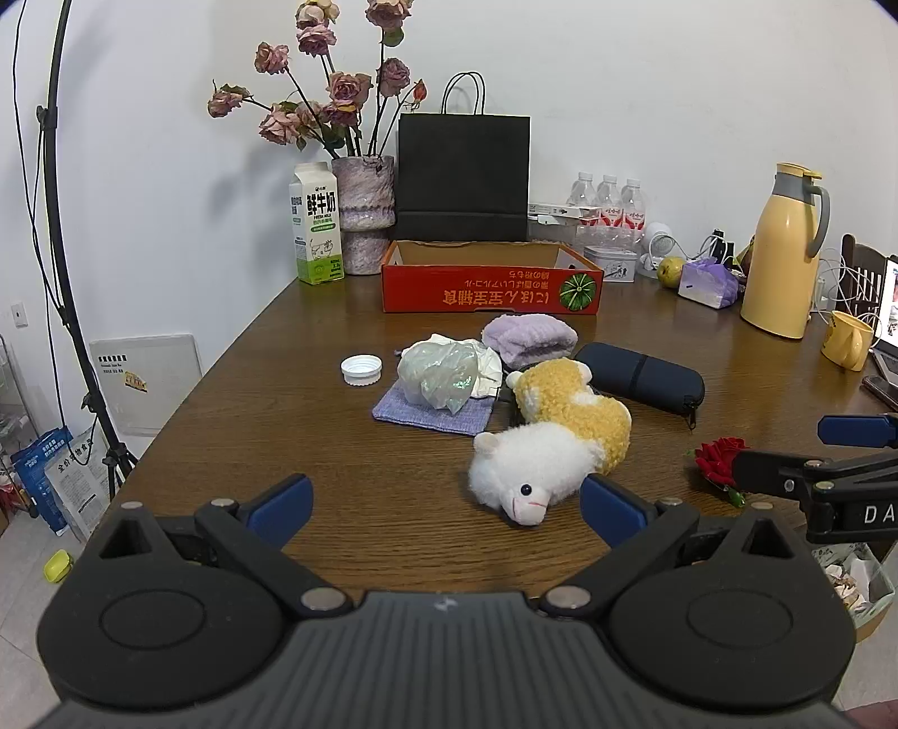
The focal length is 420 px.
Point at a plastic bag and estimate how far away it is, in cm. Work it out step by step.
Pixel: (438, 375)
Opposite edges: (399, 363), (474, 382)
Size in pixels = √((474 - 399)² + (382 - 363)²) = 77 px
Physical size ≈ 6.5 cm
Depth = focal length × physical size / size in pixels = 420 × 6.5 / 77 = 35.5 cm
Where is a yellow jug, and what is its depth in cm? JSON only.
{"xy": [790, 236], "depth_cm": 50.7}
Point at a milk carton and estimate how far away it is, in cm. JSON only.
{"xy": [313, 188], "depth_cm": 68.7}
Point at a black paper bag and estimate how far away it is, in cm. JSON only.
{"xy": [463, 180], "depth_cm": 74.5}
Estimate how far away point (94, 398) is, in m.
0.619
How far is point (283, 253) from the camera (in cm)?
89.6
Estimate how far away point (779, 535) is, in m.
0.065
